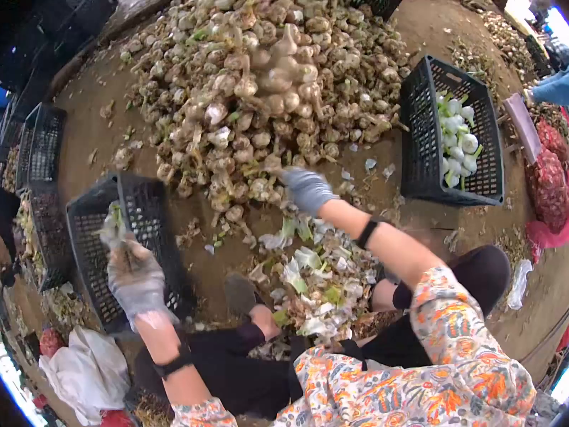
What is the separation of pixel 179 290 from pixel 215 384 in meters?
0.432

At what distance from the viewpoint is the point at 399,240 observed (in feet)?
0.985

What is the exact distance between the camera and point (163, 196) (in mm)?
636

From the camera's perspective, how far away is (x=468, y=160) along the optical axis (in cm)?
53.0

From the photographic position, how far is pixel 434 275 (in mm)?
250

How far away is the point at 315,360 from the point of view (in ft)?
0.992

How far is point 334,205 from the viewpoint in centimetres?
38.3

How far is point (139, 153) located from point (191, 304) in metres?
0.578

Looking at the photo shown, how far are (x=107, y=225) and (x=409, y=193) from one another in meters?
0.982

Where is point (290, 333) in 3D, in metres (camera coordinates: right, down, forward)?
(0.017, 0.383, 0.625)

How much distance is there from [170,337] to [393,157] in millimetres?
761

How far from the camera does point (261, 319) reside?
1.830ft

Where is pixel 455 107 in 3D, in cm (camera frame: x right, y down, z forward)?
(59.9, -38.2, 52.6)

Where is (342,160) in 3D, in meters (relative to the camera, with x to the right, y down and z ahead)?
(0.181, -0.165, 0.655)

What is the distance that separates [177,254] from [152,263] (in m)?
0.386

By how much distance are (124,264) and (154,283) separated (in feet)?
0.263

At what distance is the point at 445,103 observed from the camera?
0.546m

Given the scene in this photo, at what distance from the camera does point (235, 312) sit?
0.638 m
